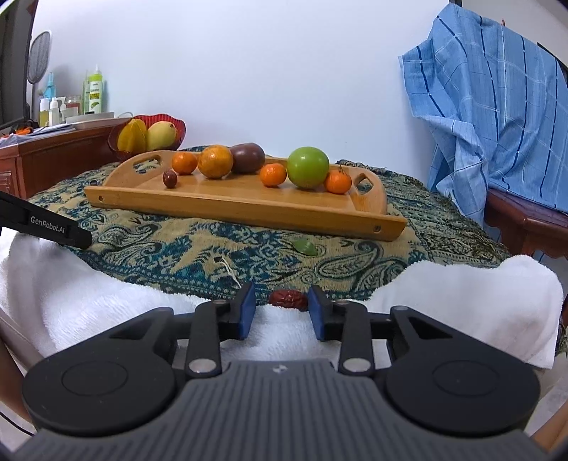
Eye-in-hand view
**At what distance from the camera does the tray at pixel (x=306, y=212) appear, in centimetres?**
In camera coordinates, the tray at pixel (x=306, y=212) has a depth of 25.0 centimetres.

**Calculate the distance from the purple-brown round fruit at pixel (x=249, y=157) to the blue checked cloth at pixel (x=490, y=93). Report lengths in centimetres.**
The straight-line distance between the purple-brown round fruit at pixel (x=249, y=157) and the blue checked cloth at pixel (x=490, y=93) is 76.3 centimetres.

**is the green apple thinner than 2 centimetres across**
no

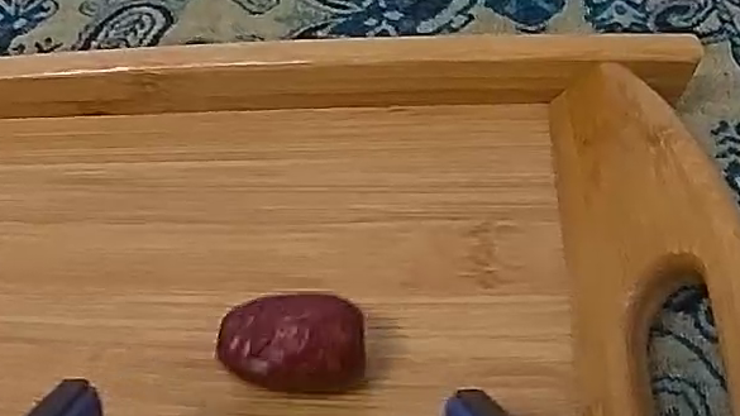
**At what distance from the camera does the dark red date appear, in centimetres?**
In camera coordinates, the dark red date has a depth of 18.7 centimetres.

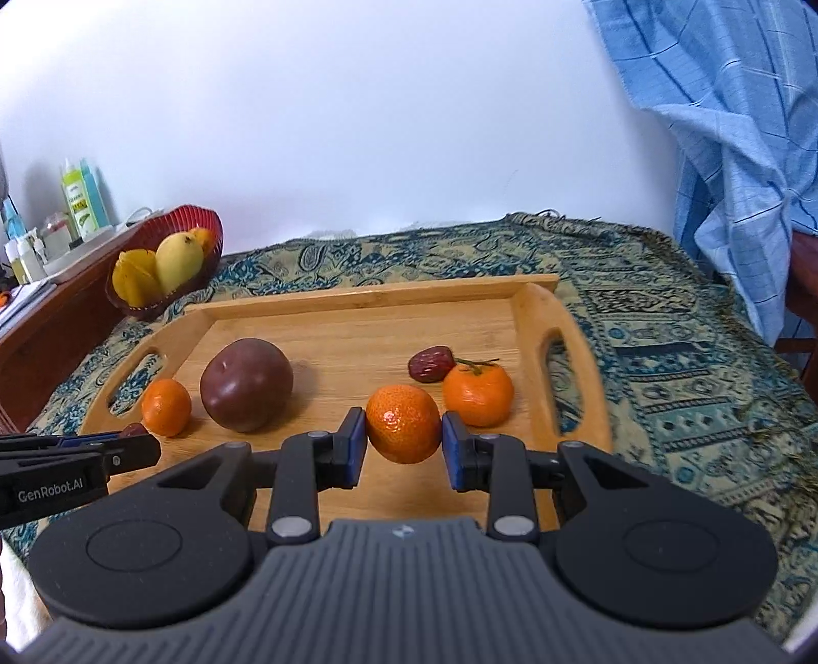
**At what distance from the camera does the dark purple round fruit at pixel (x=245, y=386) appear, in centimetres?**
In camera coordinates, the dark purple round fruit at pixel (x=245, y=386) has a depth of 21.5 centimetres.

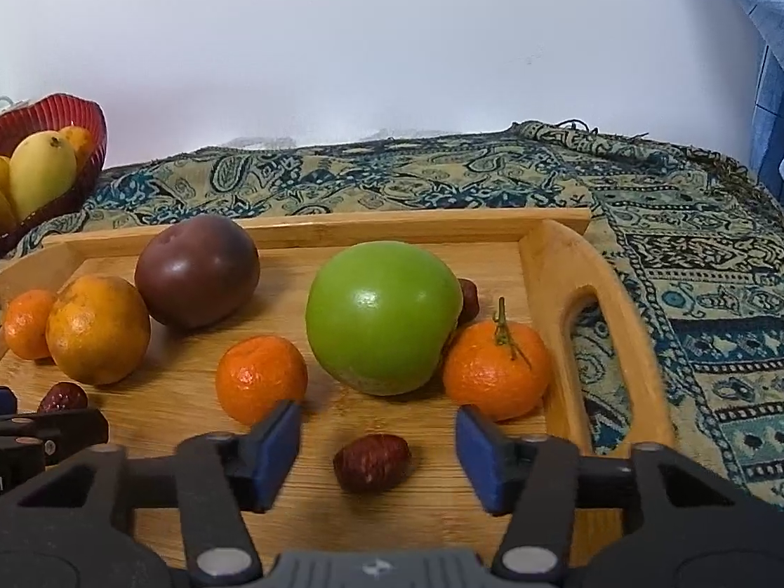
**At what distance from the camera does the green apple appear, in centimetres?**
In camera coordinates, the green apple has a depth of 17.9 centimetres.

